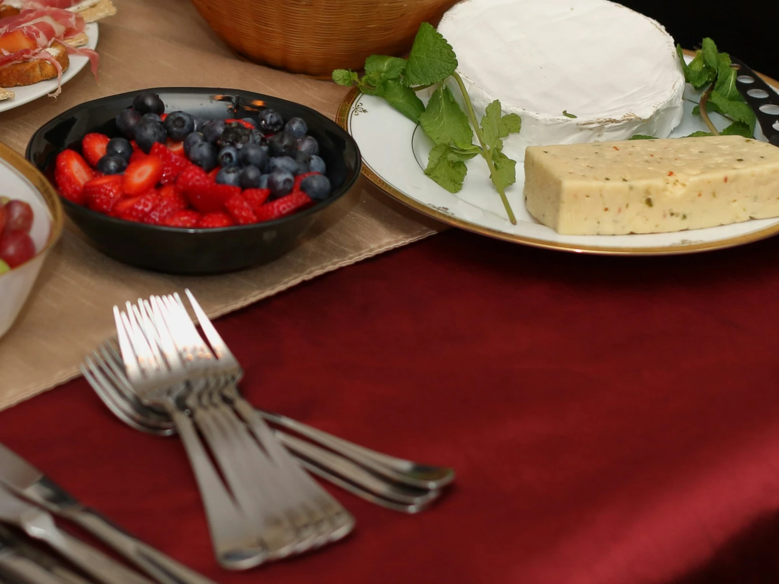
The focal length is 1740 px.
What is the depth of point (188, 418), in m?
0.861
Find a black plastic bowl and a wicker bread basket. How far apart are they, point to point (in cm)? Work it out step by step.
Black plastic bowl: at (196, 239), depth ≈ 93.6 cm
Wicker bread basket: at (320, 8), depth ≈ 115.2 cm
Difference across the image ≈ 16.7 cm
Depth difference = 115.2 - 93.6 = 21.6 cm
Straight-line distance = √(difference across the image² + depth difference²) = √(16.7² + 21.6²) = 27.3 cm
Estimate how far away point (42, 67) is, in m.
1.143
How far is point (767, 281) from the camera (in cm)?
99.5
